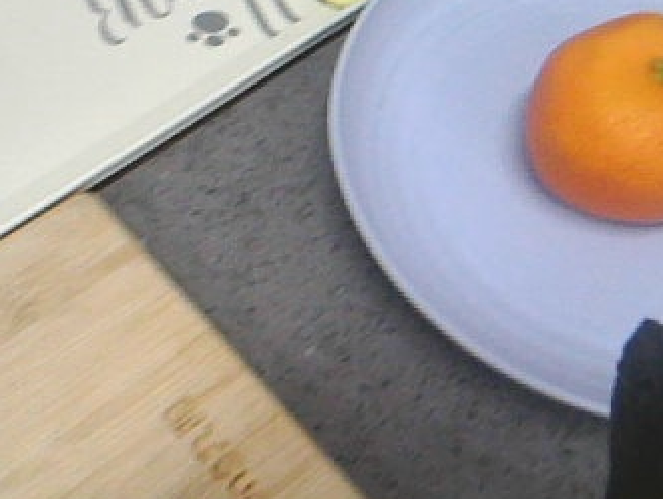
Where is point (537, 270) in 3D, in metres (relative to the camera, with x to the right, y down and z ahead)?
(0.072, 0.007, 0.347)

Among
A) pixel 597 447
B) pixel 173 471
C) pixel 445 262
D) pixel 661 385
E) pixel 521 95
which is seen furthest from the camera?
pixel 521 95

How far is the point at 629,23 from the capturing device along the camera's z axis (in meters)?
0.333

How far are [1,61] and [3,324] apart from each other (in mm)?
125

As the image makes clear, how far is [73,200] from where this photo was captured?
34.5 cm

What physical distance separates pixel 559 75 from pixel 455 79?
0.210 ft

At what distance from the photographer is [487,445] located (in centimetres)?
31.9

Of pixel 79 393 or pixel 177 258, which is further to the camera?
pixel 177 258

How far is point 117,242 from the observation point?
338 millimetres

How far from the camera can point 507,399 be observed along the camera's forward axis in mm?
328

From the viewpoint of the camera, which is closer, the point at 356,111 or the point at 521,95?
the point at 356,111

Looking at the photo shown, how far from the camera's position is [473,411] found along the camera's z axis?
0.325 metres

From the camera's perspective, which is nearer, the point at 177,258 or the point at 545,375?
the point at 545,375

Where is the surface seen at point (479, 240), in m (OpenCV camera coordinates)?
(0.053, -0.003, 0.352)

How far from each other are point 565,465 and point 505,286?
0.063 m

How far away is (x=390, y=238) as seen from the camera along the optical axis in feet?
1.085

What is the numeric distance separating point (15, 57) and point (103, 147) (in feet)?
0.211

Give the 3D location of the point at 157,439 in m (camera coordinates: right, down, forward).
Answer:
(-0.053, 0.058, 0.304)

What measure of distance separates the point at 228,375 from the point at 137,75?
140 millimetres

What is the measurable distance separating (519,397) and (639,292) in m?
0.058

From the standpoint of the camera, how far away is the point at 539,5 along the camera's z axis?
1.327 ft

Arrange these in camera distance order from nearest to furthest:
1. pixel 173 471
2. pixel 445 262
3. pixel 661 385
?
1. pixel 661 385
2. pixel 173 471
3. pixel 445 262

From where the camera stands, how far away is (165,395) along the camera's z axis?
0.311 metres
